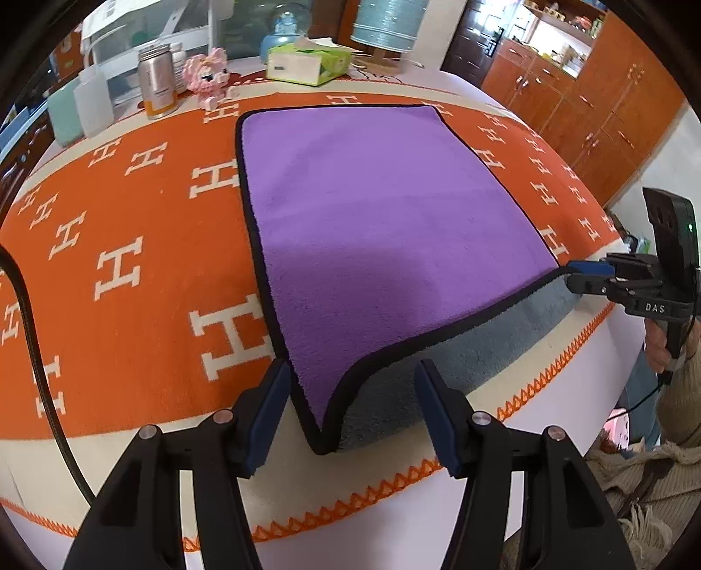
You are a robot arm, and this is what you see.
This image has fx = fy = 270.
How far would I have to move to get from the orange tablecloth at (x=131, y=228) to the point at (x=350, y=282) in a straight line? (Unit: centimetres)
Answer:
18.8 centimetres
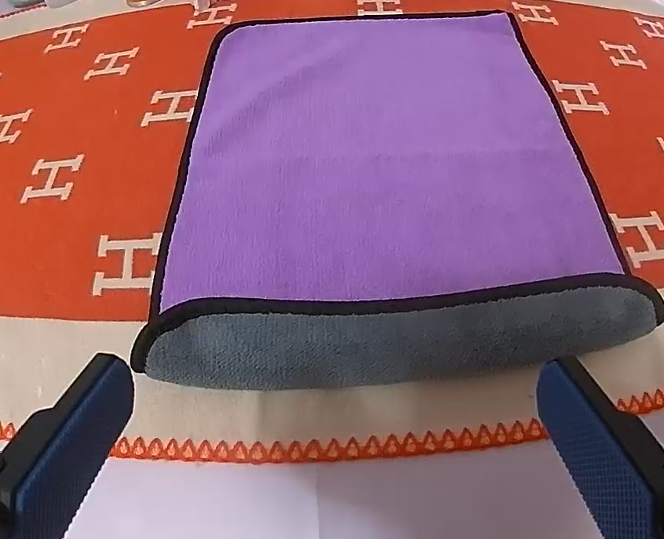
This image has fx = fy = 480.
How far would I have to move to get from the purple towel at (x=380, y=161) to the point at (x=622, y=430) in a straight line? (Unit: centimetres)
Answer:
26.5 centimetres
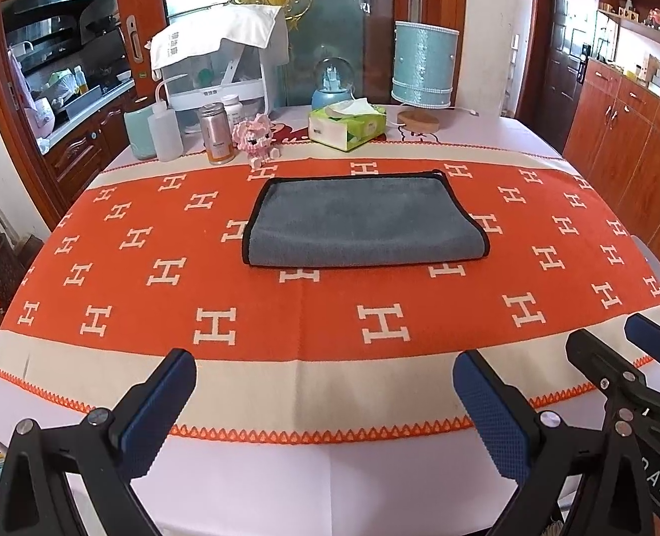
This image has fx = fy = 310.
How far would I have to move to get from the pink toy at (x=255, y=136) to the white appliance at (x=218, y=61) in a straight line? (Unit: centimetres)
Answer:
33.1 centimetres
